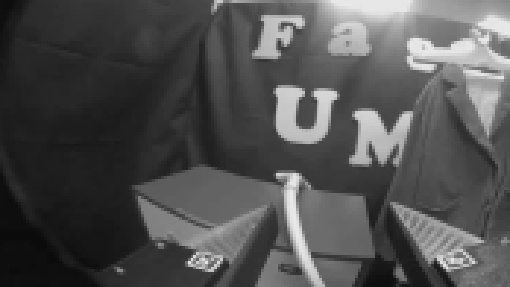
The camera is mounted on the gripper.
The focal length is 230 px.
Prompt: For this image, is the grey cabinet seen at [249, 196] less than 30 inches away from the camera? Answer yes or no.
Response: yes

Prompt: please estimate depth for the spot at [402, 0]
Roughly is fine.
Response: 79 inches

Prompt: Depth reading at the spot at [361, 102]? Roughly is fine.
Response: 39 inches

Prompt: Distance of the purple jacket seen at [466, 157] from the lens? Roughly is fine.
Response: 14 inches

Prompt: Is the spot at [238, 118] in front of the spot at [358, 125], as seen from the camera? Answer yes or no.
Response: no

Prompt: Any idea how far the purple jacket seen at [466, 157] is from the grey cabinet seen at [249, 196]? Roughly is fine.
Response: 21 inches

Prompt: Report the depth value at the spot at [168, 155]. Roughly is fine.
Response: 42 inches

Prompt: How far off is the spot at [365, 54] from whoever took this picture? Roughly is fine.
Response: 38 inches

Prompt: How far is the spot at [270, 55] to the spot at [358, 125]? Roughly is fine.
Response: 24 inches

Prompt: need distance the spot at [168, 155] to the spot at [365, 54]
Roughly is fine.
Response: 45 inches

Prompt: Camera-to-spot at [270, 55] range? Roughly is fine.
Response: 44 inches

